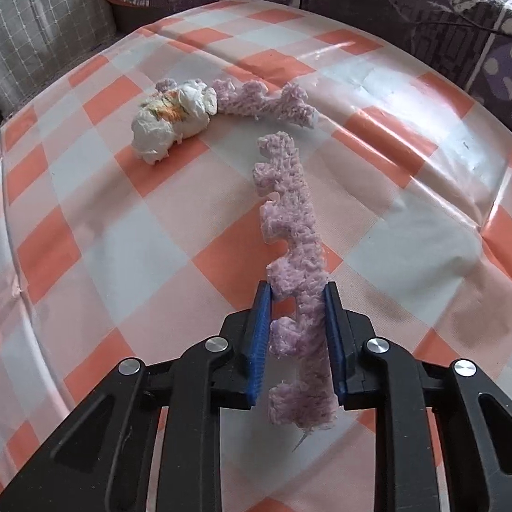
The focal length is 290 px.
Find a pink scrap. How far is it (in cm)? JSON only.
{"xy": [308, 403], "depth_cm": 9.3}
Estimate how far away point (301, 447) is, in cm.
9.8
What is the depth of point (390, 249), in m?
0.14
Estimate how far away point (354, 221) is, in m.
0.15
